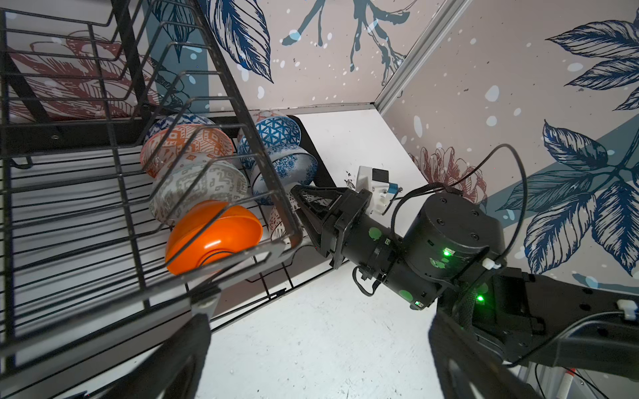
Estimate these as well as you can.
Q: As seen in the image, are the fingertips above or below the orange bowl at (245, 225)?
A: In the image, the fingertips are below the orange bowl at (245, 225).
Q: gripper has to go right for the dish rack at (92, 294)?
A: No
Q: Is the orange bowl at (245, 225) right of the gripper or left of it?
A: The answer is left.
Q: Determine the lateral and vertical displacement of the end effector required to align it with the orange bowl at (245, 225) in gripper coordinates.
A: You'd move 0.093 m left and 0.077 m down.
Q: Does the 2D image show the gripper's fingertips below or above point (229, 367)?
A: In the 2D image, the gripper's fingertips are above point (229, 367).
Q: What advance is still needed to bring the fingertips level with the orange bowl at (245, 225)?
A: Roughly 0.185 m ahead of the tips.
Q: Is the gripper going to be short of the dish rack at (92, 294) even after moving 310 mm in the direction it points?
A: No
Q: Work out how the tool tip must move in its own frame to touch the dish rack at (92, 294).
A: Move the gripper 0.262 m left, 0.127 m down and 0.127 m forward.
